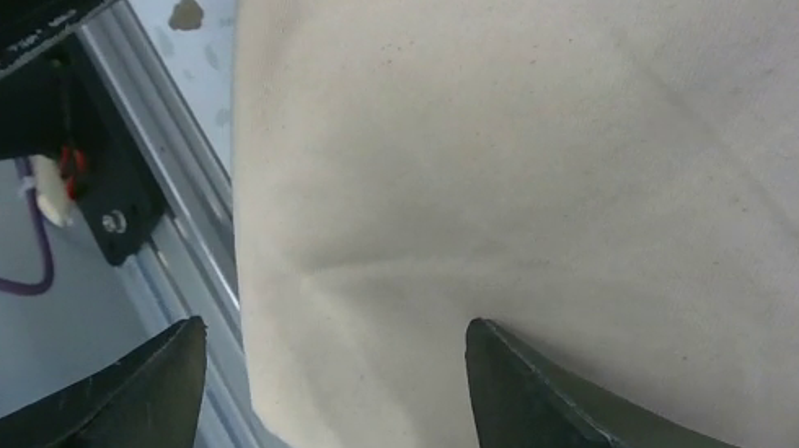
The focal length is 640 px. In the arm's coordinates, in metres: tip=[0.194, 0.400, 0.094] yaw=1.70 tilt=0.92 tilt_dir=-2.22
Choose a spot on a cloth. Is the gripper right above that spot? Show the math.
Cloth: pixel (543, 88)
Spot straight below the gripper: (376, 317)
Gap right in the image ≈ 0.041 m
Gap up in the image ≈ 0.056 m
Image right, in the arm's axes = (cos(yaw), sin(yaw)) = (cos(1.70), sin(1.70)) = (-0.129, 0.992)
Image up, in the arm's axes = (-sin(yaw), cos(yaw)) = (-0.992, -0.129)
Move = gap right × image right + gap up × image up = 0.041 × (-0.129, 0.992) + 0.056 × (-0.992, -0.129) = (-0.061, 0.033) m
Target = tip + move = (0.194, 0.400) + (-0.061, 0.033) = (0.133, 0.433) m
Distance to move = √((-0.061)² + 0.033²) = 0.069 m
Lined up (within 0.02 m)? 0.069 ≥ 0.02, so no
